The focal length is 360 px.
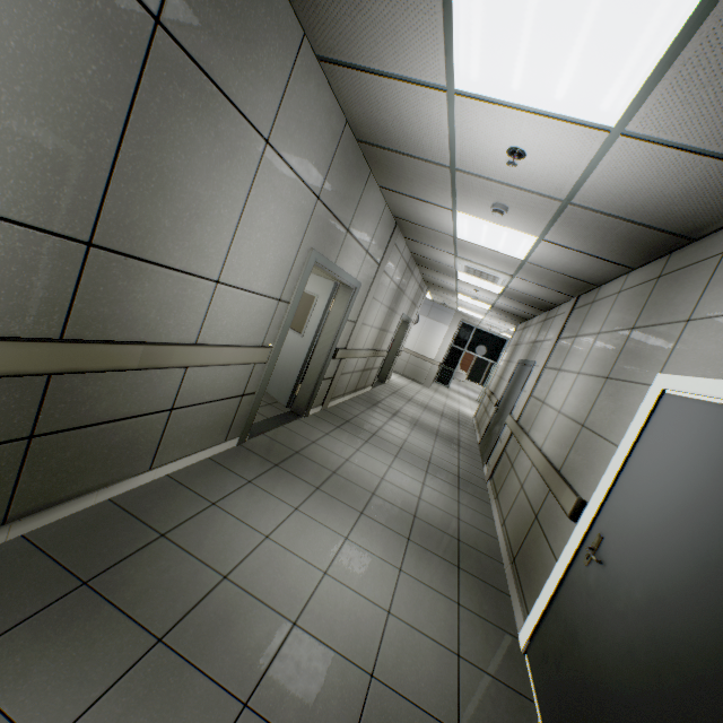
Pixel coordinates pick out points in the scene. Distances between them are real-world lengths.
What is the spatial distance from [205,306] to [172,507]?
57.3 inches

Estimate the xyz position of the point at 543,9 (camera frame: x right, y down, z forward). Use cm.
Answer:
(79, -151, 156)

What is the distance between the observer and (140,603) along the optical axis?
1850 millimetres

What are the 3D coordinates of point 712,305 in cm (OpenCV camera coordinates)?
(220, -35, 227)

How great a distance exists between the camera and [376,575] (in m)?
2.76

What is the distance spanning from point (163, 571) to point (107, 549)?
34 cm

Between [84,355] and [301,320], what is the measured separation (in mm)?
4941

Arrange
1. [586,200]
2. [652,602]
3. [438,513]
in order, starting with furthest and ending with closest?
[438,513] → [586,200] → [652,602]

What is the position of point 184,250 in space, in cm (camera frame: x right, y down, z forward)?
(-107, -67, 218)

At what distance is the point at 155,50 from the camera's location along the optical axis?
5.21 feet

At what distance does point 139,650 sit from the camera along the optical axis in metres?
1.65

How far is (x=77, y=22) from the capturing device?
1.32 m

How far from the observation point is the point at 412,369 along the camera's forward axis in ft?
49.1

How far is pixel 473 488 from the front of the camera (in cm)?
549

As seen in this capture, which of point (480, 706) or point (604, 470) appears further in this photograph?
point (604, 470)

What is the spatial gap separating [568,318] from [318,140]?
458cm

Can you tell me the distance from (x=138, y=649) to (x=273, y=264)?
2.61 metres

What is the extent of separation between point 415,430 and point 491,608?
447cm

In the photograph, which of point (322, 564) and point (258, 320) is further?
point (258, 320)

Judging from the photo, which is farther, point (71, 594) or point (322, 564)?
point (322, 564)

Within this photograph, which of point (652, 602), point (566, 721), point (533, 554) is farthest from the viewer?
point (533, 554)

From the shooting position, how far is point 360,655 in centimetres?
207

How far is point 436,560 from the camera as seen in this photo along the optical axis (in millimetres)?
3270
